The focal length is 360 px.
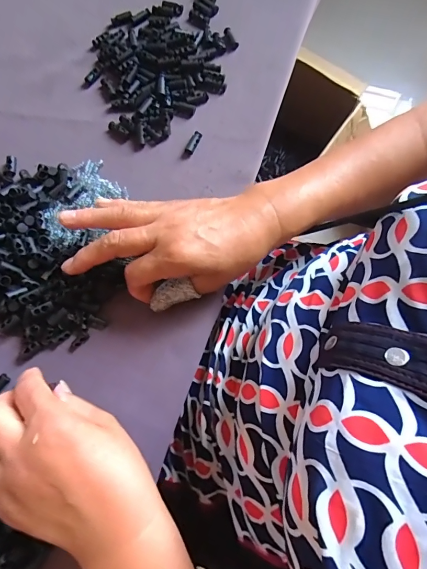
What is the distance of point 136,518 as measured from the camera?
0.750ft

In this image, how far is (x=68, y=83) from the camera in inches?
15.22

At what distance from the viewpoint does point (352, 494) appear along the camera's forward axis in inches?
6.47

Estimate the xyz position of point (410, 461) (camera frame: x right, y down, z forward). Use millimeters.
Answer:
(85, 76, 161)

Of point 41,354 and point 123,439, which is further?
point 41,354

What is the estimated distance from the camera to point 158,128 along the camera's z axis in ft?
1.196

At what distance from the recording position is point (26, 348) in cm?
30.7

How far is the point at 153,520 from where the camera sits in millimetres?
234

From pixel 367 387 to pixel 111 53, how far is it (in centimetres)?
40.6

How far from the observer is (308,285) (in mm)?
282

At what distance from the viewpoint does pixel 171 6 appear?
1.328 ft

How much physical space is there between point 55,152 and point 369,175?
0.302 m

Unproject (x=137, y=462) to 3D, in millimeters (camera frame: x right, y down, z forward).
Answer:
(-51, 119, 248)

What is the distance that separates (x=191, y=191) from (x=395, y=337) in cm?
23.7

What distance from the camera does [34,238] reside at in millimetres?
322

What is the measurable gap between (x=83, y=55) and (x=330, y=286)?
36.6cm

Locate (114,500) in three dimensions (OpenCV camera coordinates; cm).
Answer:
(-6.0, 13.2, 22.6)

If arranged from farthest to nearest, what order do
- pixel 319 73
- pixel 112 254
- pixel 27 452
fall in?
1. pixel 319 73
2. pixel 112 254
3. pixel 27 452

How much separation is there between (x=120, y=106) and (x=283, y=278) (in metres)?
0.245

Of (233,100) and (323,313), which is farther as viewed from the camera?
(233,100)

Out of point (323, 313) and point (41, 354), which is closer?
point (323, 313)

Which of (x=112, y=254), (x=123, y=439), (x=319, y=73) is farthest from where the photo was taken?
(x=319, y=73)

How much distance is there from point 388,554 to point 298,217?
21.6 centimetres
